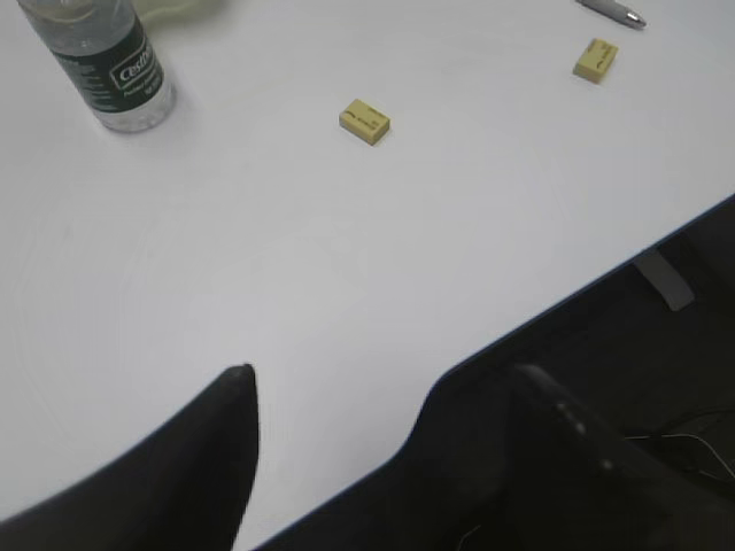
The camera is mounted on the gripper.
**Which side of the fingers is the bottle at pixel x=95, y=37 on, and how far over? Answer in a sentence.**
The lateral offset of the bottle at pixel x=95, y=37 from the gripper fingertips is 166 millimetres to the left.

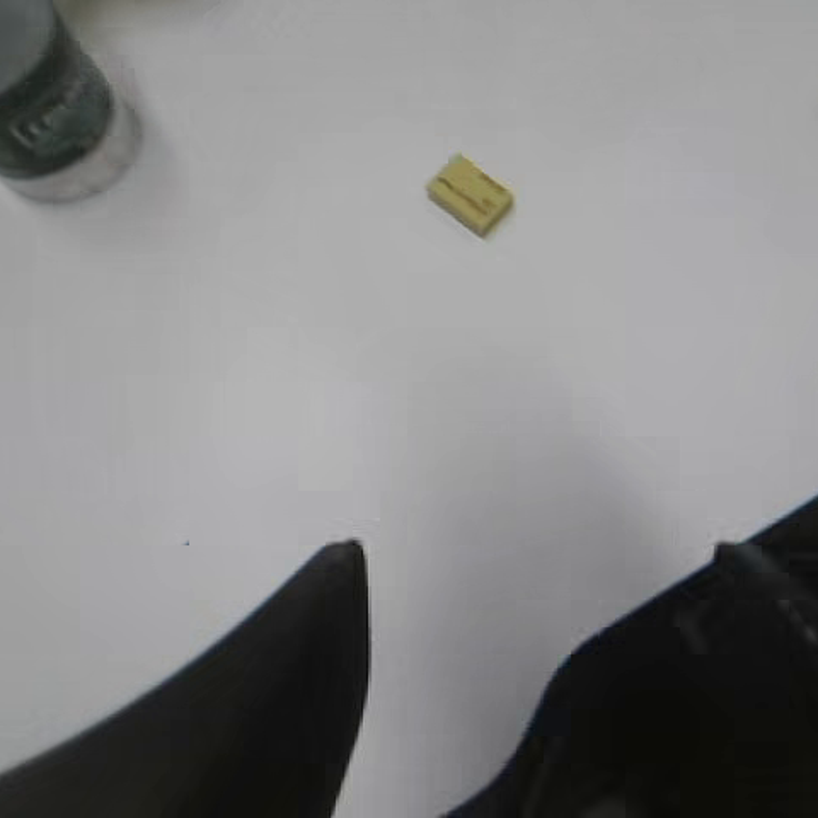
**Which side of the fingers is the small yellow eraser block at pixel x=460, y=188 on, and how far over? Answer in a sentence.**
The lateral offset of the small yellow eraser block at pixel x=460, y=188 from the gripper fingertips is 28 millimetres to the left.

